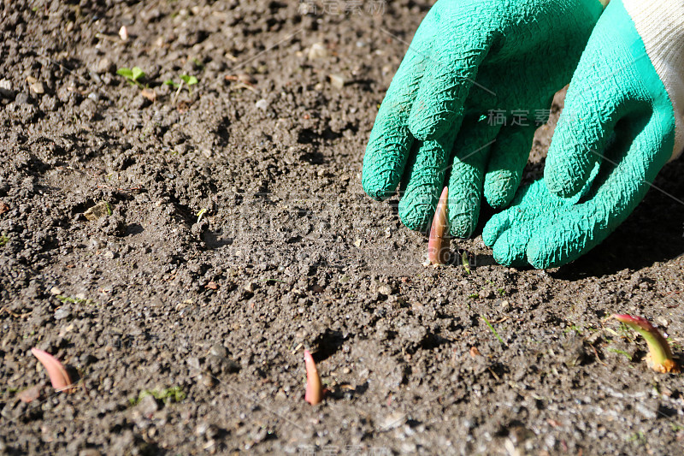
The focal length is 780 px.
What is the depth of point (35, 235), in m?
0.453
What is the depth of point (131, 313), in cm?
41.4
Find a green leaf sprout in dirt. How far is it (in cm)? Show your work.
Pixel: (653, 343)
Opposite edges: (628, 315), (675, 372)
Size in pixels = sqrt((675 - 628)^2 + (372 - 315)^2) = 74 px
True size ≈ 3.8 cm
Depth = focal length * true size / size in pixels = 780 * 3.8 / 74 = 40.1 cm
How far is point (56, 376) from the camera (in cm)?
37.6
